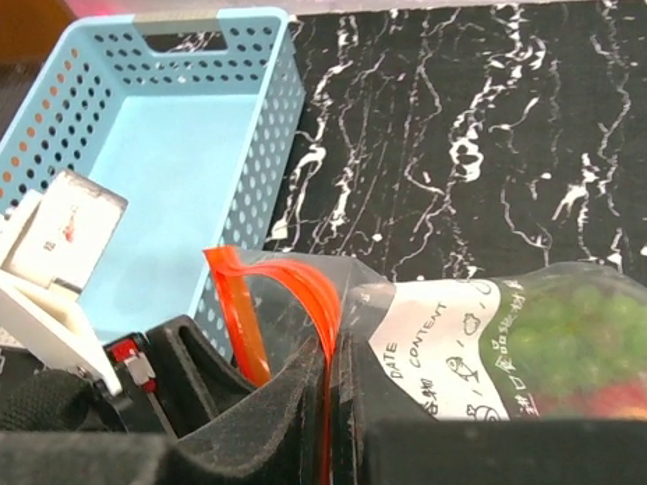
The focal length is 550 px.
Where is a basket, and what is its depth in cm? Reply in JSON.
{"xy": [186, 131], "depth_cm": 50.3}
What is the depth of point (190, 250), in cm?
44.5
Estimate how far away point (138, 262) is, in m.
0.449
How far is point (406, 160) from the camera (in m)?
0.445
